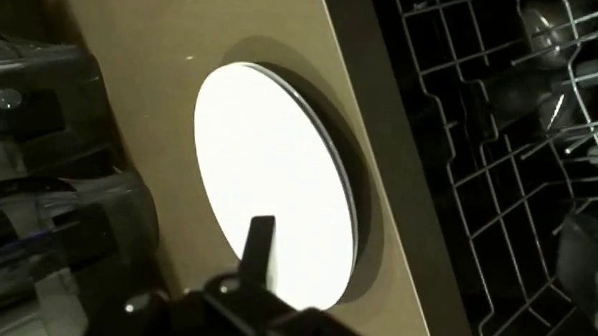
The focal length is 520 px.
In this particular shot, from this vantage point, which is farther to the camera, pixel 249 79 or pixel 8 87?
pixel 8 87

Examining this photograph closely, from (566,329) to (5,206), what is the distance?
638 mm

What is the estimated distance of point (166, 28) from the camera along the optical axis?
50.8 cm

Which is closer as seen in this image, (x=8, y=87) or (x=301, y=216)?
(x=301, y=216)

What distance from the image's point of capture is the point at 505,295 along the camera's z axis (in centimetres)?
53.9

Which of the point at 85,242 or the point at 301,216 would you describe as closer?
the point at 301,216

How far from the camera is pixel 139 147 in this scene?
26.72 inches

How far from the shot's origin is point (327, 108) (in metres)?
0.36

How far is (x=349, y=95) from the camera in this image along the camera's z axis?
33.3cm

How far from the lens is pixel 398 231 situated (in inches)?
13.39

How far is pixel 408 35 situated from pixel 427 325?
271mm

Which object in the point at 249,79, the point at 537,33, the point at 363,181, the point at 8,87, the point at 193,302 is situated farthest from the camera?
the point at 8,87

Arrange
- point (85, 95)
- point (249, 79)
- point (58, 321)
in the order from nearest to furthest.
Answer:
point (249, 79) → point (85, 95) → point (58, 321)

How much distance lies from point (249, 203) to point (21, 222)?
1.124ft

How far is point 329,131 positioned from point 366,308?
142mm

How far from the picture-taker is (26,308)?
677 millimetres

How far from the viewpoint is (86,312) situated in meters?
0.82

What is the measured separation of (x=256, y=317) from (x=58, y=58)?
2.227 feet

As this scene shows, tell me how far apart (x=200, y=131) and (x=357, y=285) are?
0.19 m

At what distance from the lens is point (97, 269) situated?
0.71m

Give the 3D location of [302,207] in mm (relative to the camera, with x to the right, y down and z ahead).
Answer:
(3, 30, 393)

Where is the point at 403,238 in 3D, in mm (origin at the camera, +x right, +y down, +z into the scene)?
(69, 47, 342)

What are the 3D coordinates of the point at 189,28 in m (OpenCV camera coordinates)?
(-0.096, -0.123, 0.471)
